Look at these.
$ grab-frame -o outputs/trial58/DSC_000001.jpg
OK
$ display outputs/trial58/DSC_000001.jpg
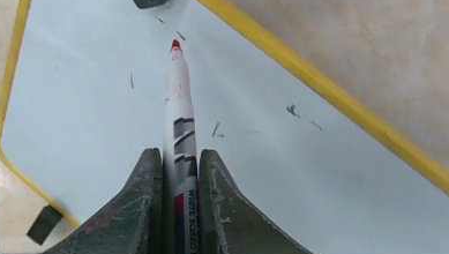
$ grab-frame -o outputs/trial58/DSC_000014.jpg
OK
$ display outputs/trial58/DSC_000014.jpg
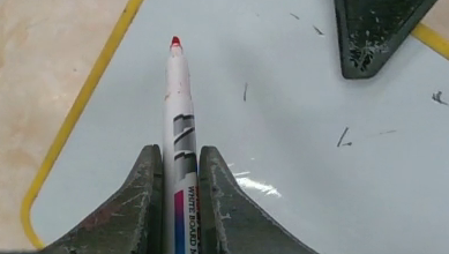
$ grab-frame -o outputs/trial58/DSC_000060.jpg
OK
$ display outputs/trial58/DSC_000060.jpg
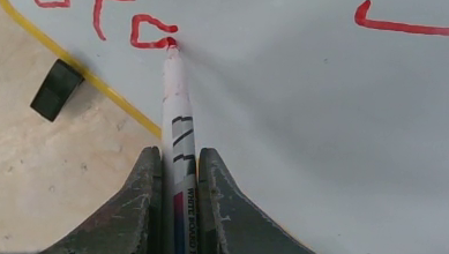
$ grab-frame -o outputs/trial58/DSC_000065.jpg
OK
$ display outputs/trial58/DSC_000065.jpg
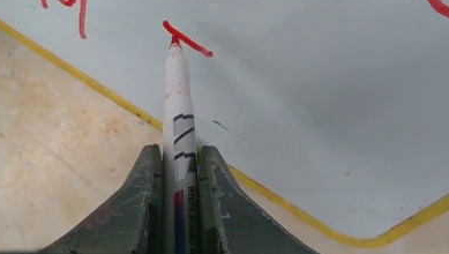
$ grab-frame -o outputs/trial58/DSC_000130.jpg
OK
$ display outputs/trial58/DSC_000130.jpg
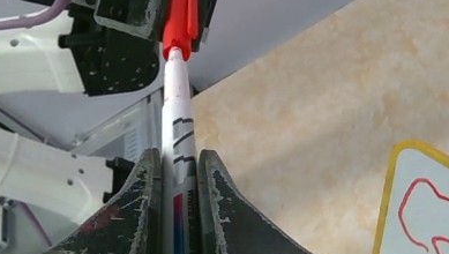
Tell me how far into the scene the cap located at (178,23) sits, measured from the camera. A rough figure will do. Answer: Looks like 194 mm.
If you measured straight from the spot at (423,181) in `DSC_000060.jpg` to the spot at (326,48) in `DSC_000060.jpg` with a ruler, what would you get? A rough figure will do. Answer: Around 59 mm.
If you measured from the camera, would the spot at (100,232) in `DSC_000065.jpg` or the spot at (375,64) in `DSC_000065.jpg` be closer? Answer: It looks like the spot at (100,232) in `DSC_000065.jpg` is nearer.
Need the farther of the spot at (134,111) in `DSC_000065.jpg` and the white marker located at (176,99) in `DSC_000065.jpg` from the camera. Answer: The spot at (134,111) in `DSC_000065.jpg`, it's more distant.
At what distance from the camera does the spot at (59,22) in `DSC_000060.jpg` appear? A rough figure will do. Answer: Roughly 207 mm from the viewpoint.
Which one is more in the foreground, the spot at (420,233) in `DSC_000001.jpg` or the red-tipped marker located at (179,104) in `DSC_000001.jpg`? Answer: The red-tipped marker located at (179,104) in `DSC_000001.jpg`, I think.
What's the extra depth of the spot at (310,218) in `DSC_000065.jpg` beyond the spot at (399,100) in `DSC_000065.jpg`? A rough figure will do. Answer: Approximately 74 mm.
